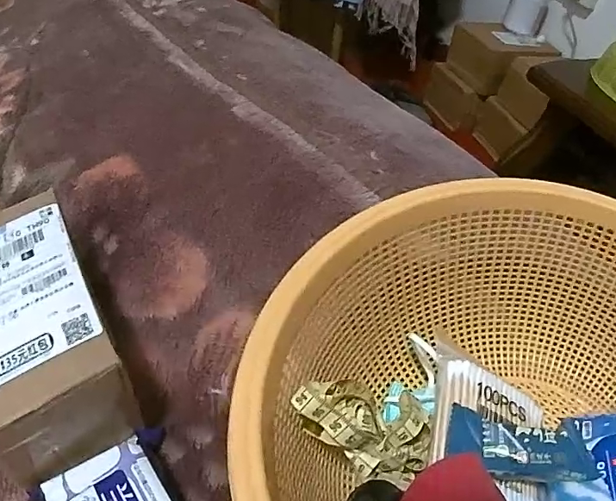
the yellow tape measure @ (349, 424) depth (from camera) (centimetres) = 21.2
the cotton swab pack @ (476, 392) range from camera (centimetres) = 23.5
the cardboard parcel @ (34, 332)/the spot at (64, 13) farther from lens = spot at (64, 13)
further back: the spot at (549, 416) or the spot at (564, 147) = spot at (564, 147)
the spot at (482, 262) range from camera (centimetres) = 28.8
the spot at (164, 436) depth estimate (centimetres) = 29.8
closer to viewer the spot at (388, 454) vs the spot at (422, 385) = spot at (388, 454)
